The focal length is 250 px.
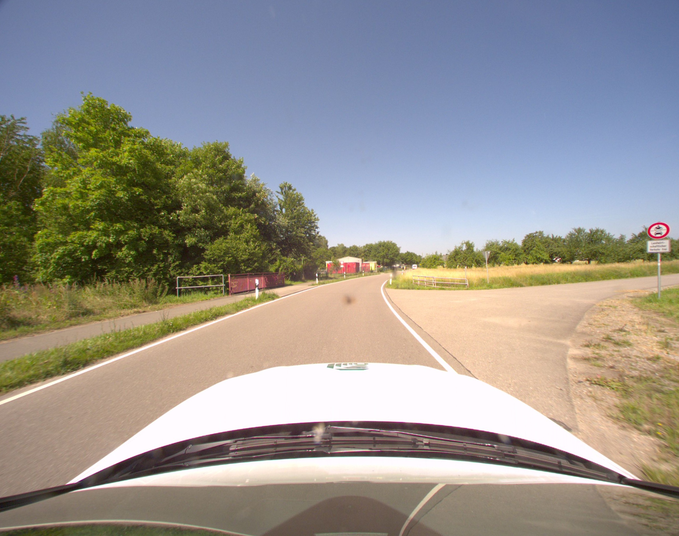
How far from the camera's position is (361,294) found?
1519 cm

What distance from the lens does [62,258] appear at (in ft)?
43.1

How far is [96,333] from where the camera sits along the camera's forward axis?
6.31 meters

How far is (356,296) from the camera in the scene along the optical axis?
44.6 feet

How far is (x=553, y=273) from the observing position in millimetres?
33264

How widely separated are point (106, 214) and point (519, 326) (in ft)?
71.0

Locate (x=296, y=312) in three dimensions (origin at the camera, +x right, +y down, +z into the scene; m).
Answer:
(-1.68, 1.59, 8.92)

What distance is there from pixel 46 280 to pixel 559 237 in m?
85.9

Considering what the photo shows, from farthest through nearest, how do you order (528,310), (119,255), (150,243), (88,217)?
(88,217)
(150,243)
(119,255)
(528,310)

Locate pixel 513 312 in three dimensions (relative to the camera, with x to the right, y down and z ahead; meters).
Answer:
(5.43, 1.46, 8.16)

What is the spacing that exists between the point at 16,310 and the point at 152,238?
10069 millimetres

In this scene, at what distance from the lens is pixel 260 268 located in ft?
63.7

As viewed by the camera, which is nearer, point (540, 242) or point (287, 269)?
point (287, 269)

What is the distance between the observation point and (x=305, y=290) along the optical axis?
58.7 ft

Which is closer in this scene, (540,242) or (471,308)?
(471,308)

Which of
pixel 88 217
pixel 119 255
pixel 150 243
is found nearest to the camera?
pixel 119 255

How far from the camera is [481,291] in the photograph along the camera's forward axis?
16.1 m

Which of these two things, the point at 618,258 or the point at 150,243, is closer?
the point at 150,243

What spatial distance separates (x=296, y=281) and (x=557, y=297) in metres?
23.5

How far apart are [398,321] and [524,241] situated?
72725 mm

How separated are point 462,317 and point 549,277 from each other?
30.6 meters

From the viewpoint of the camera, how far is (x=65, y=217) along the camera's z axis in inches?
564

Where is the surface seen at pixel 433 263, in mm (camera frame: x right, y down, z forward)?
(23248, -796, 66459)
